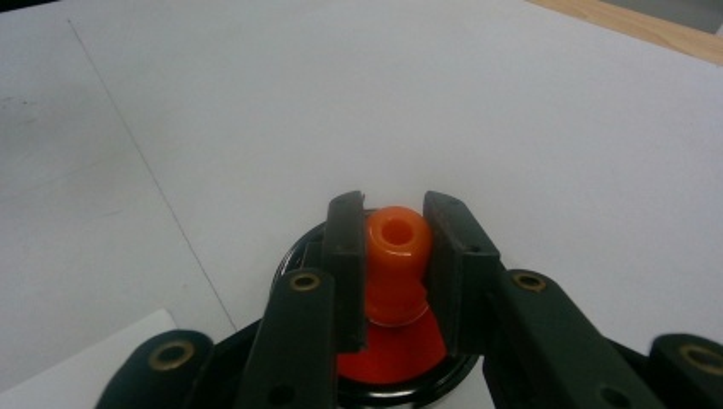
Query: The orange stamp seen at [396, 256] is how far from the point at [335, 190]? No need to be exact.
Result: 0.08 m.
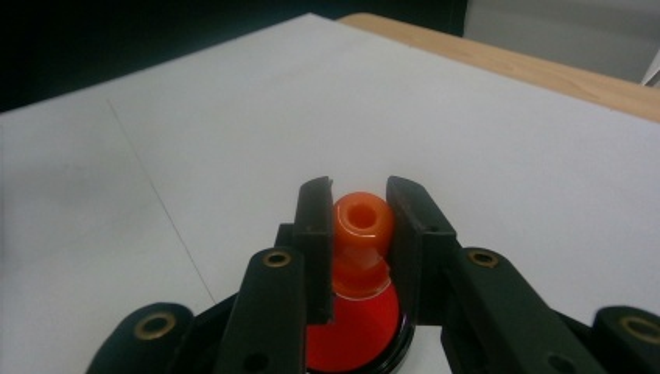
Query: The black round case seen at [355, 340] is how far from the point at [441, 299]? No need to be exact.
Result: 0.07 m.
